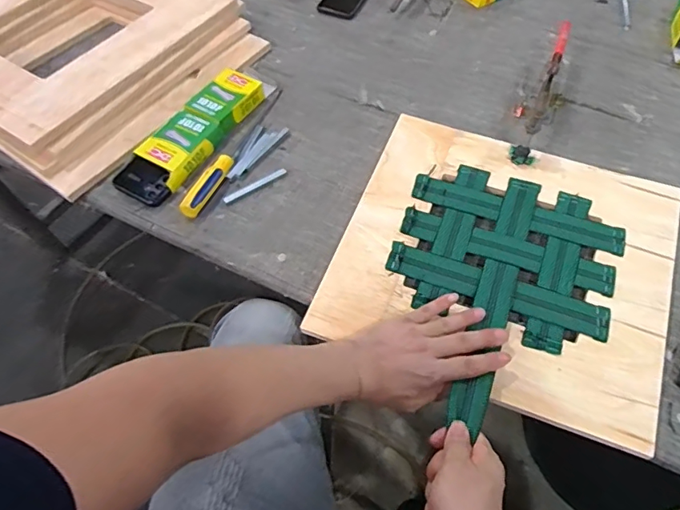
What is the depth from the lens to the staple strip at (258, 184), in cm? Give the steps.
Edges: (223, 202), (286, 170)
True span parallel to the image plane ≈ 10.6 cm
Apparent span = √((286 − 223)² + (202 − 170)²) = 71 px
Focal length ≈ 500 px
Depth = focal length × true span ÷ apparent span = 500 × 10.6 ÷ 71 = 74.6 cm
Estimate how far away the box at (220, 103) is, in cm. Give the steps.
Edges: (185, 106), (265, 95)
True span parallel to the image plane ≈ 13.4 cm
Apparent span = √((265 − 185)² + (106 − 95)²) = 81 px
Depth = focal length × true span ÷ apparent span = 500 × 13.4 ÷ 81 = 82.7 cm
